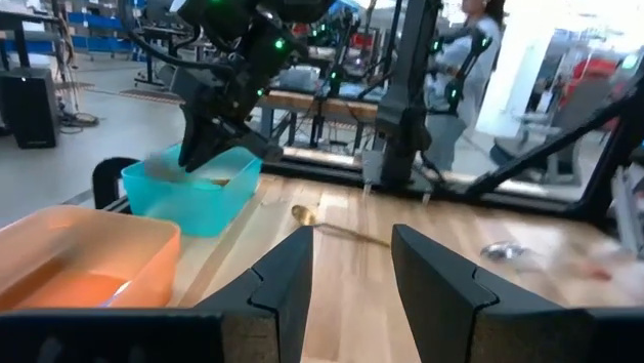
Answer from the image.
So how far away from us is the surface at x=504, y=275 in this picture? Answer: About 410 mm.
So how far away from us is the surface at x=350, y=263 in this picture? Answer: About 395 mm.
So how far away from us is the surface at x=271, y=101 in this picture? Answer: About 1652 mm.
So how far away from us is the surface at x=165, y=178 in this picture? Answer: About 453 mm.
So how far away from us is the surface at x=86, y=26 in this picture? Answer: About 5163 mm.
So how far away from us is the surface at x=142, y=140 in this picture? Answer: About 3227 mm.
